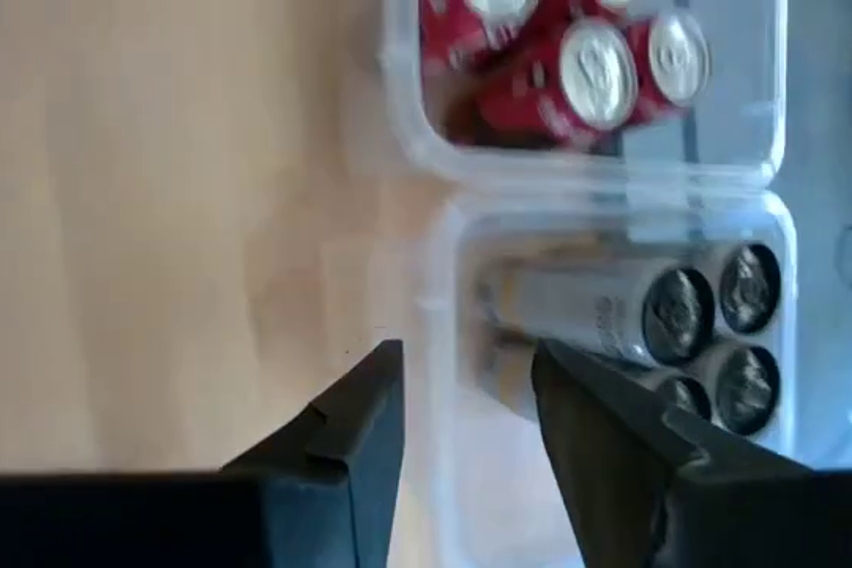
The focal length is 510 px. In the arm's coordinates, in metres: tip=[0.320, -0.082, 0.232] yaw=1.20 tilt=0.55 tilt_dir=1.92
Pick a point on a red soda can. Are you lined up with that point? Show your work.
Red soda can: pixel (668, 41)
Going straight down, the gripper lands at: (285, 311)
Gap right in the image ≈ 0.192 m
Gap up in the image ≈ 0.156 m
Image right, in the arm's axes = (cos(yaw), sin(yaw)) = (cos(1.20), sin(1.20)) = (0.362, 0.932)
Image up, in the arm's axes = (-sin(yaw), cos(yaw)) = (-0.932, 0.362)
Move = gap right · image right + gap up · image up = 0.192 · (0.362, 0.932) + 0.156 · (-0.932, 0.362) = (-0.076, 0.235) m
New position = tip + move = (0.320, -0.082) + (-0.076, 0.235) = (0.244, 0.153) m
Length of the move = √((-0.076)² + 0.235²) = 0.247 m
Lined up (within 0.02 m)? 0.247 ≥ 0.02, so no
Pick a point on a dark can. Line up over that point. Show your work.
Dark can: pixel (630, 308)
Going straight down, the gripper lands at: (285, 311)
Gap right in the image ≈ 0.152 m
Gap up in the image ≈ 0.006 m
Image right, in the arm's axes = (cos(yaw), sin(yaw)) = (cos(1.20), sin(1.20)) = (0.362, 0.932)
Image up, in the arm's axes = (-sin(yaw), cos(yaw)) = (-0.932, 0.362)
Move = gap right · image right + gap up · image up = 0.152 · (0.362, 0.932) + 0.006 · (-0.932, 0.362) = (0.049, 0.144) m
New position = tip + move = (0.320, -0.082) + (0.049, 0.144) = (0.369, 0.062) m
Length of the move = √(0.049² + 0.144²) = 0.152 m
Already lined up (within 0.02 m)? 0.152 ≥ 0.02, so no
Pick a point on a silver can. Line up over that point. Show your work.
Silver can: pixel (737, 373)
Going straight down, the gripper lands at: (285, 311)
Gap right in the image ≈ 0.231 m
Gap up in the image ≈ -0.034 m
Image right, in the arm's axes = (cos(yaw), sin(yaw)) = (cos(1.20), sin(1.20)) = (0.362, 0.932)
Image up, in the arm's axes = (-sin(yaw), cos(yaw)) = (-0.932, 0.362)
Move = gap right · image right + gap up · image up = 0.231 · (0.362, 0.932) + (-0.034) · (-0.932, 0.362) = (0.115, 0.203) m
New position = tip + move = (0.320, -0.082) + (0.115, 0.203) = (0.435, 0.121) m
Length of the move = √(0.115² + 0.203²) = 0.233 m
Already lined up (within 0.02 m)? 0.233 ≥ 0.02, so no
